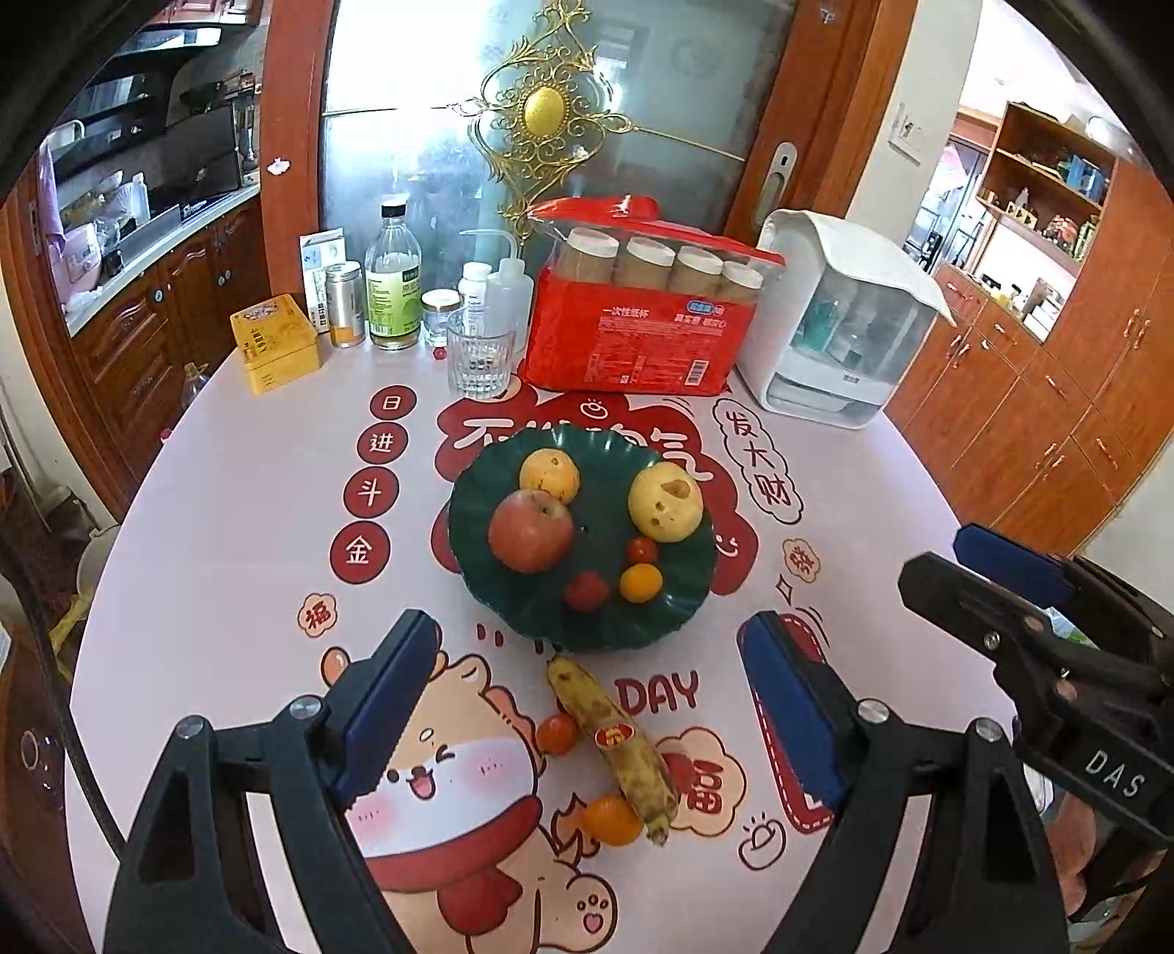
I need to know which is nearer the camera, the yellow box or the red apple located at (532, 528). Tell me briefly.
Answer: The red apple.
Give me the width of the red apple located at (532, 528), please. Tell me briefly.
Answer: Best guess: 63 mm.
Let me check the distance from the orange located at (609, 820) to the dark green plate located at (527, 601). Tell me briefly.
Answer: Roughly 177 mm in a straight line.
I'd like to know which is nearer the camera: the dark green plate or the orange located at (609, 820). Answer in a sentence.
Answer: Pretty sure it's the orange.
